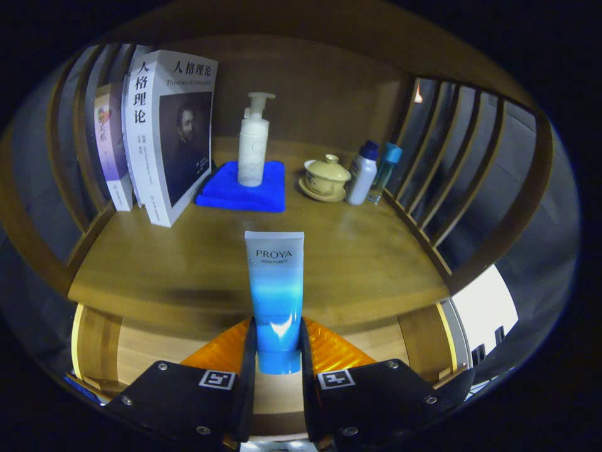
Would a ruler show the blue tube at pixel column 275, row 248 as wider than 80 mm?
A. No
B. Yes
A

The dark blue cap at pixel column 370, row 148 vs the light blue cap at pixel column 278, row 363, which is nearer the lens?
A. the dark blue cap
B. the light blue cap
B

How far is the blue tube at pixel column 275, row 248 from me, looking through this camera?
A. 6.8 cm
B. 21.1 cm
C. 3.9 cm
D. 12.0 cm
D

